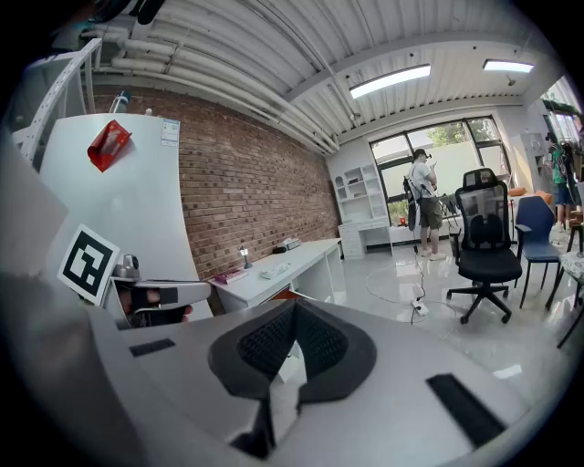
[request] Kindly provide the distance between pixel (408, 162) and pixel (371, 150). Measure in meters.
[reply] 0.860 meters
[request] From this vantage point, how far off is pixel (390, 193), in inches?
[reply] 107.8 inches
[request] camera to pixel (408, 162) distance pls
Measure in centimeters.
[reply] 235.4 centimeters
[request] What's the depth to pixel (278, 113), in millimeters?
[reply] 1486 millimeters
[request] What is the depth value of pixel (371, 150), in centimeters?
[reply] 264.7 centimeters
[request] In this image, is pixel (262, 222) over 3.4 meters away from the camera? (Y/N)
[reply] N
